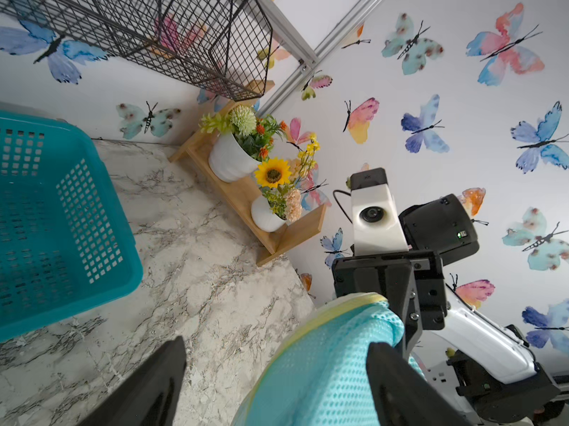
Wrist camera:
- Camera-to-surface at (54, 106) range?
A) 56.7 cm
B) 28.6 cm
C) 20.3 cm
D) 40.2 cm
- D) 40.2 cm
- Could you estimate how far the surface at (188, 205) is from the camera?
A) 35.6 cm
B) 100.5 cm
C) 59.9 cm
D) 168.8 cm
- C) 59.9 cm
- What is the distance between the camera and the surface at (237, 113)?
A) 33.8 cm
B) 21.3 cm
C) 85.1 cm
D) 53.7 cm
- D) 53.7 cm
